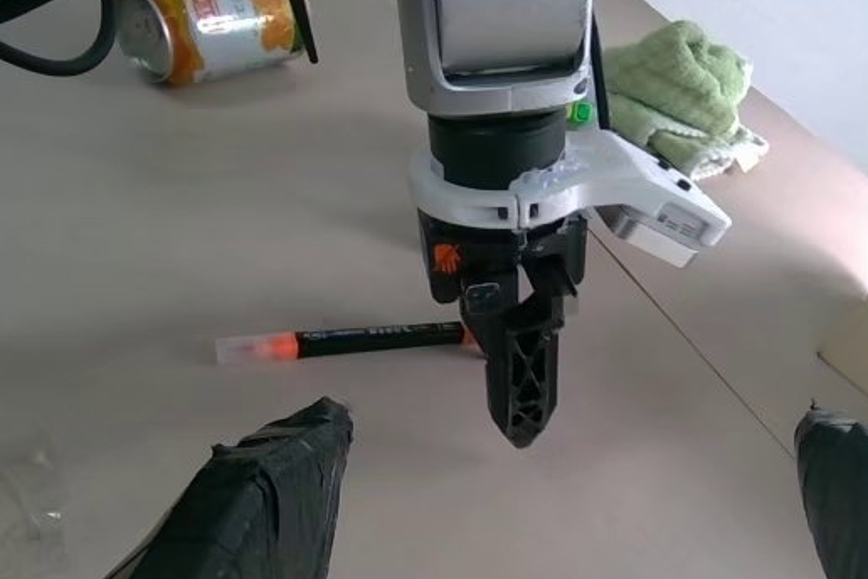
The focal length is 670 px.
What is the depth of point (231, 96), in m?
0.381
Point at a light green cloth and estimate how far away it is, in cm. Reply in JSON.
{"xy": [677, 84], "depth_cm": 48.7}
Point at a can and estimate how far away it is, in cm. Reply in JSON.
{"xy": [192, 29], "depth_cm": 35.6}
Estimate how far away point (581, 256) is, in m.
0.237
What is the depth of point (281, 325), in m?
0.276
